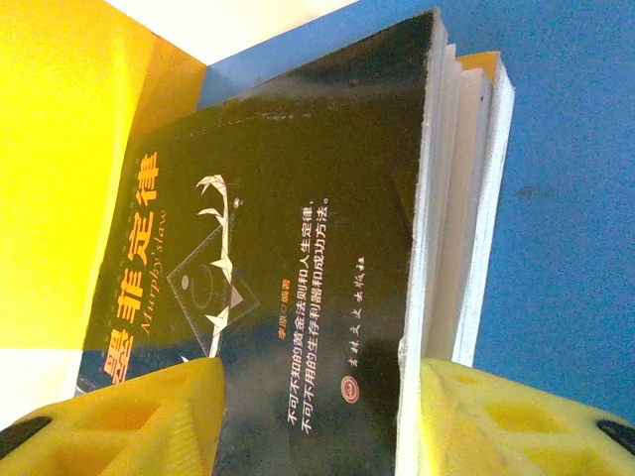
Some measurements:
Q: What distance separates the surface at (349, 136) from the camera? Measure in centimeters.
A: roughly 10.2 cm
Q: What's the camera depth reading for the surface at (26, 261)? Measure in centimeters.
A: roughly 20.4 cm
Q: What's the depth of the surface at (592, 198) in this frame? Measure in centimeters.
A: roughly 9.8 cm
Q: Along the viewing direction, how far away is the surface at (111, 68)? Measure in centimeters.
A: roughly 22.6 cm
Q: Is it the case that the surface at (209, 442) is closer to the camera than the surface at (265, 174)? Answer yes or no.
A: yes
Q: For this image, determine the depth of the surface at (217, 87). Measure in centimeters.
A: roughly 24.7 cm
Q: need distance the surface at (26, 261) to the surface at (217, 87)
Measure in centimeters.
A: roughly 14.8 cm
